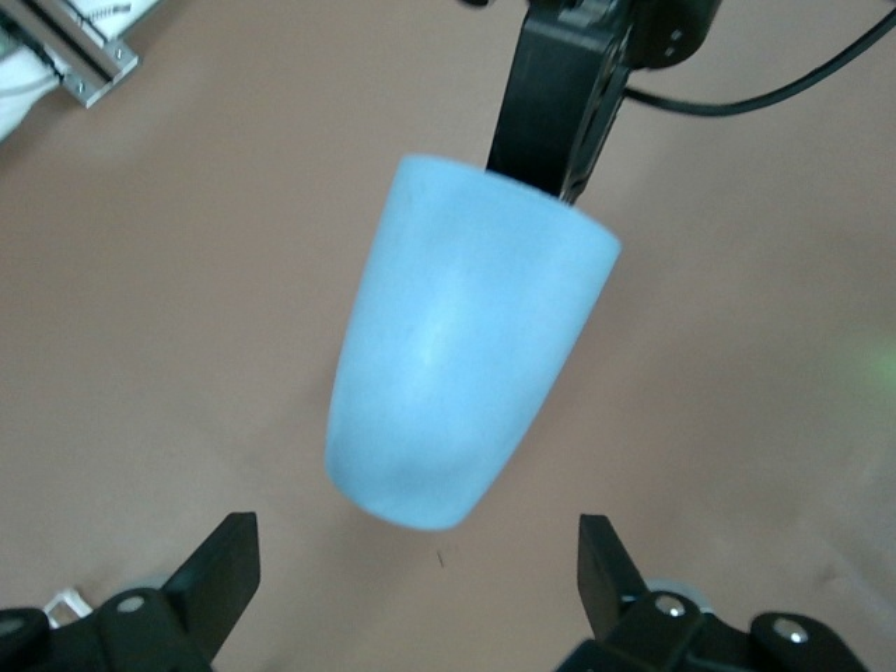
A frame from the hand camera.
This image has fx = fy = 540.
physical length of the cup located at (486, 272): 127 mm
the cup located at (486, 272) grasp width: 79 mm
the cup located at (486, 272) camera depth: 177 mm
